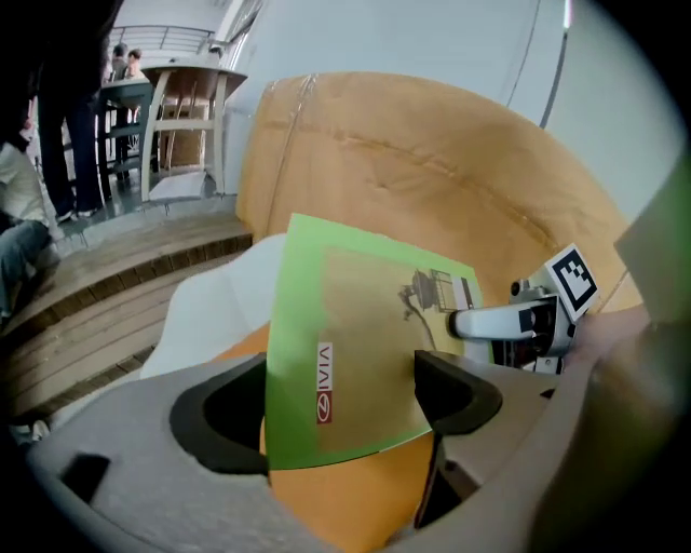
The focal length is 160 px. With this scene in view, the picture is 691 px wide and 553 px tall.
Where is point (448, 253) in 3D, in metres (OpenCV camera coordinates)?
(0.279, -0.059, 0.402)

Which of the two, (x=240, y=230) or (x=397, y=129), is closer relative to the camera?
(x=397, y=129)

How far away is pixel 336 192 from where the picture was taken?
1.753 feet

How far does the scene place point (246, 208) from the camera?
2.798ft

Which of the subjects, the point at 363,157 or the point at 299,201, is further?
the point at 299,201

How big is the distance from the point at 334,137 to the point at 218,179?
0.886 m

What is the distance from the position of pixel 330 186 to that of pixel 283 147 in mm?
336

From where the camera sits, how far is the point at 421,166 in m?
0.366

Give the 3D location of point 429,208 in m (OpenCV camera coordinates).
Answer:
(0.224, -0.179, 0.396)

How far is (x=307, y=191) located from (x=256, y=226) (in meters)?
0.443

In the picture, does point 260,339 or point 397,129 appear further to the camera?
point 397,129

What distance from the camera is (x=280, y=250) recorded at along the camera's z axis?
0.398 metres

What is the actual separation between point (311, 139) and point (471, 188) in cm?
56.9

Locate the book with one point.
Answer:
(356, 335)

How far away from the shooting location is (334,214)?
0.567m

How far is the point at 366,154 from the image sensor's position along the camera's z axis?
434 mm

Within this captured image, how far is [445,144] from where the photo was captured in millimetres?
309

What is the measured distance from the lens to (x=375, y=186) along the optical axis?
0.458 metres
